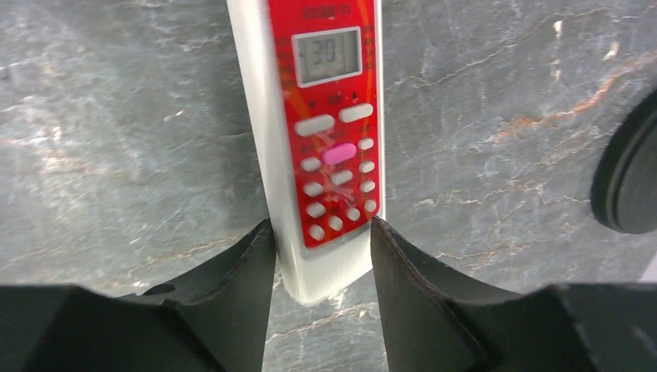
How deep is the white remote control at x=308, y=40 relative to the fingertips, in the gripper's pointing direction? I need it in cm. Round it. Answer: 2 cm.
